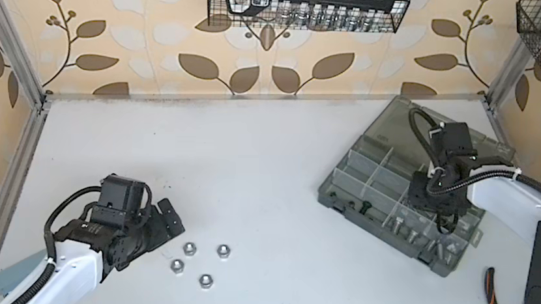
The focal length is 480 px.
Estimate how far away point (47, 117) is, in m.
1.201
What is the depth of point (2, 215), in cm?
107.8
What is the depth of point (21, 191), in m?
1.066
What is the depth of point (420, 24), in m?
1.081
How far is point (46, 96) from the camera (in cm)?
126.8
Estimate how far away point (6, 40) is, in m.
1.112
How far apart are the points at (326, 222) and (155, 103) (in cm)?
52.5
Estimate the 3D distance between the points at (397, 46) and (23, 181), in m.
0.924
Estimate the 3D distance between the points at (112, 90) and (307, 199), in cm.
59.0
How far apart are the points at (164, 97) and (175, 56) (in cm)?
12.4
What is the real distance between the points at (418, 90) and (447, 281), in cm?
52.3
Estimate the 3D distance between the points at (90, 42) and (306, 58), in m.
0.516
